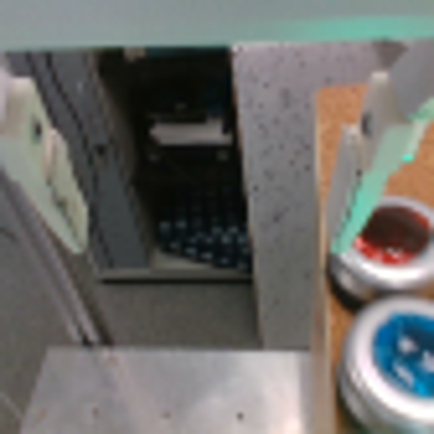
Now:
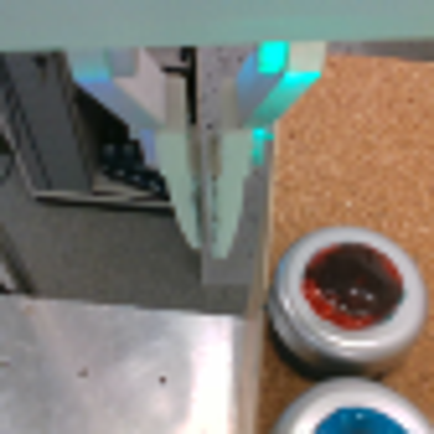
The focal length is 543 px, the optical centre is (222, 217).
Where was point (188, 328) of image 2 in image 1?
[257, 364]
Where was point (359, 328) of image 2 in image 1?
[402, 262]
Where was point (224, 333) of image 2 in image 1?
[291, 368]
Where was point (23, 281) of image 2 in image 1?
[103, 334]
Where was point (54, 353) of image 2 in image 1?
[135, 397]
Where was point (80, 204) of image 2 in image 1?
[140, 280]
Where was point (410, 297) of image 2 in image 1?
out of view
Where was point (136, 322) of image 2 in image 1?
[208, 364]
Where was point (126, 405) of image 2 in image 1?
out of view
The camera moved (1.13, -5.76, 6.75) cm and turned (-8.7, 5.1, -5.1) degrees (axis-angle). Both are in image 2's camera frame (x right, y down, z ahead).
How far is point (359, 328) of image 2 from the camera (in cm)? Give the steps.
Same point in image 1: (402, 262)
Lens distortion: small
Corrected for the turn = (402, 262) rotated by (8.7, -5.1, 5.1) degrees = (348, 193)
Disparity in y = 193 - 328 = -135 px
Pixels from centre = 193 - 217 = -24 px
Depth = (focal length · move down - pixels from centre · move ahead) / disparity = (543 · (-5.76) - (-24) · 6.75) / (-135) = (-3127.68 - (-162)) / (-135) = -2965.68 / (-135) = 22.0 cm
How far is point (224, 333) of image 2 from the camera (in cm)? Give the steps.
Same point in image 1: (291, 368)
Lens distortion: small
Corrected for the turn = (291, 368) rotated by (8.7, -5.1, 5.1) degrees = (231, 285)
Disparity in y = 285 - 333 = -48 px
Pixels from centre = 285 - 217 = 68 px
Depth = (focal length · move down - pixels from centre · move ahead) / disparity = (543 · (-5.76) - 68 · 6.75) / (-48) = (-3127.68 - 459) / (-48) = -3586.68 / (-48) = 74.7 cm
